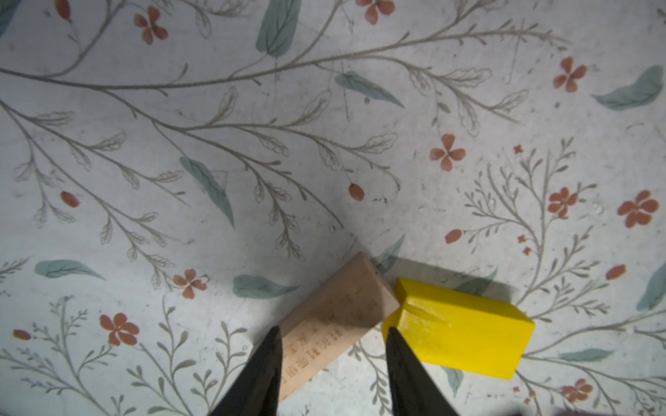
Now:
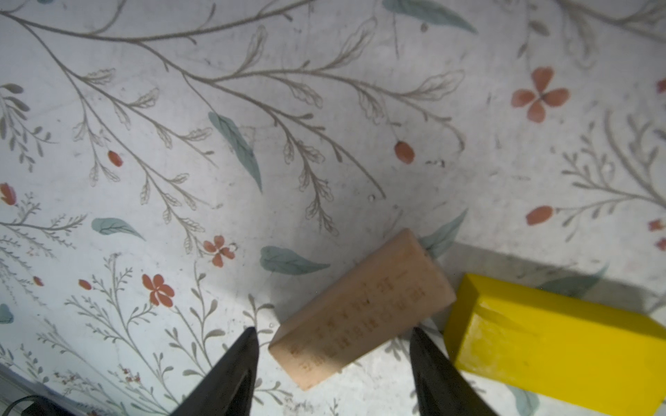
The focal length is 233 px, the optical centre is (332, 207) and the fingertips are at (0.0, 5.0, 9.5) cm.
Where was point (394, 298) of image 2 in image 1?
[354, 310]
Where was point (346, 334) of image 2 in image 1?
[316, 345]
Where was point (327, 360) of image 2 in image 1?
[300, 371]
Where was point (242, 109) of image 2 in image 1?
[215, 154]
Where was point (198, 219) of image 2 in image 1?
[167, 255]
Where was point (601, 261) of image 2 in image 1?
[493, 266]
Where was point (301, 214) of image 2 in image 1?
[271, 245]
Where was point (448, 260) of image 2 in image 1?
[394, 273]
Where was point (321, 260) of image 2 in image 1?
[291, 283]
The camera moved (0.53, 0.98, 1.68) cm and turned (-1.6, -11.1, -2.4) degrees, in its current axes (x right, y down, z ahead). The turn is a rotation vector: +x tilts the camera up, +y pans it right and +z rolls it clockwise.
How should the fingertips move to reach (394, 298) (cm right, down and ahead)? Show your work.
Match in image 1: (354, 310)
Lens distortion: small, but non-square pixels can throw off triangulation
Estimated depth: about 8.2 cm
Right of the camera: about 2.2 cm
Down from the camera: about 3.0 cm
From the fingertips = (right, down, depth) - fingertips = (2.2, 3.0, 8.2) - (0.0, 5.0, 9.5) = (2.2, -2.0, -1.3) cm
Would closing now pinch that exact spot? no
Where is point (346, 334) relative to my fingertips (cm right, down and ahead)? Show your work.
Match in image 1: (316, 345)
Lens distortion: small
Without the rotation = (316, 345) rotated by (1.6, 11.1, 2.4) degrees = (356, 337)
Shift in x = 356 - 346 = 10 px
Pixels from centre = 356 - 332 = 24 px
Depth = (focal length * move right - pixels from centre * move ahead) / shift = (233 * 0.53 - 24 * 1.68) / 10 = (123.49 - 40.32) / 10 = 83.17 / 10 = 8.3 cm
Right of the camera: about 0.5 cm
Down from the camera: about 4.2 cm
From the fingertips = (right, down, depth) - fingertips = (0.5, 4.2, 8.3) - (0.0, 5.0, 9.5) = (0.5, -0.8, -1.2) cm
Would closing now pinch that exact spot? maybe
